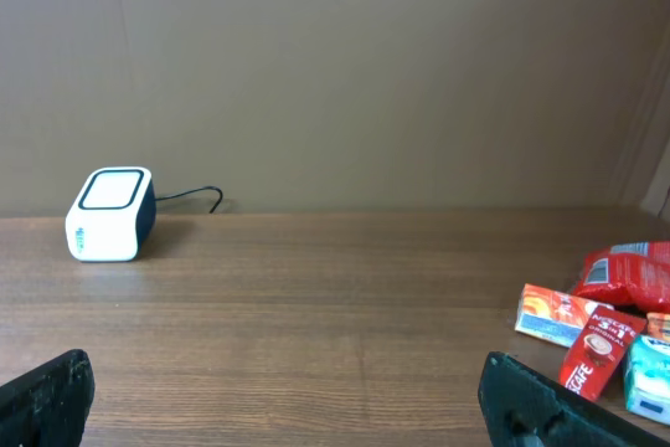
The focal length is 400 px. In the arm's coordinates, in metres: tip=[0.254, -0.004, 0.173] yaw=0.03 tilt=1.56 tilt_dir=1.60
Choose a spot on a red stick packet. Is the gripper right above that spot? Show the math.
Red stick packet: at (611, 329)
Spot straight below the gripper: below the image
Gap right in the image ~ 0.262 m
Gap up in the image ~ 0.190 m
Image right, in the arm's axes = (cos(yaw), sin(yaw)) = (cos(0.03), sin(0.03)) = (1.000, 0.030)
Image up, in the arm's axes = (-sin(yaw), cos(yaw)) = (-0.030, 1.000)
Move = gap right * image right + gap up * image up = 0.262 * (1.000, 0.030) + 0.190 * (-0.030, 1.000) = (0.256, 0.198) m
New position = tip + move = (0.254, -0.004) + (0.256, 0.198) = (0.510, 0.194) m
Distance to move = sqrt(0.256**2 + 0.198**2) = 0.324 m
Lined up (within 0.02 m)? 0.324 >= 0.02, so no
